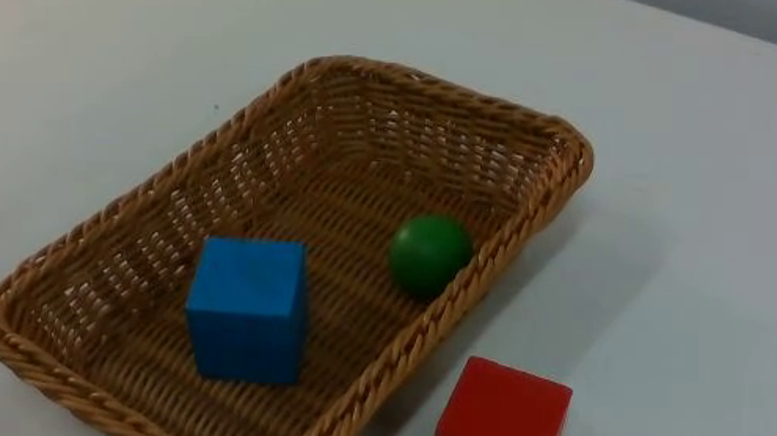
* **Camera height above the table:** 391 mm
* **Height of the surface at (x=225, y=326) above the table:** 57 mm
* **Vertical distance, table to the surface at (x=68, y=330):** 28 mm
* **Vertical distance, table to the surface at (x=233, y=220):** 21 mm
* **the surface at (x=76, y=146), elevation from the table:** 0 mm
